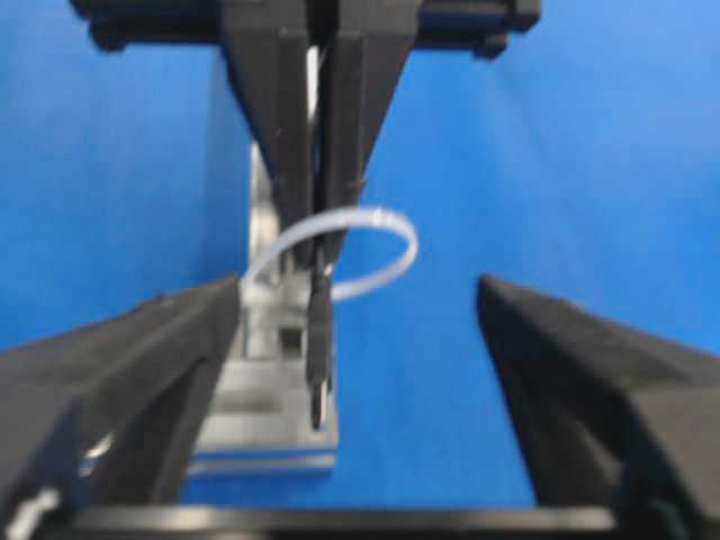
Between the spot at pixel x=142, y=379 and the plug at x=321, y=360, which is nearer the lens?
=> spot at pixel x=142, y=379
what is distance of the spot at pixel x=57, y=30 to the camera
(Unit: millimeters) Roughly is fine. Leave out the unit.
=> 348
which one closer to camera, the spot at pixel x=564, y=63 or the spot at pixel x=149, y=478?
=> spot at pixel x=149, y=478
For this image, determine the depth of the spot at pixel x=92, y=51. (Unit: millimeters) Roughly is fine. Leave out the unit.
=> 341
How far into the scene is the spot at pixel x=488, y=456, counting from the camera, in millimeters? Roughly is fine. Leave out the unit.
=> 244
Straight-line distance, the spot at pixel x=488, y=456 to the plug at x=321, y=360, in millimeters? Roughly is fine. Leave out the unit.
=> 76
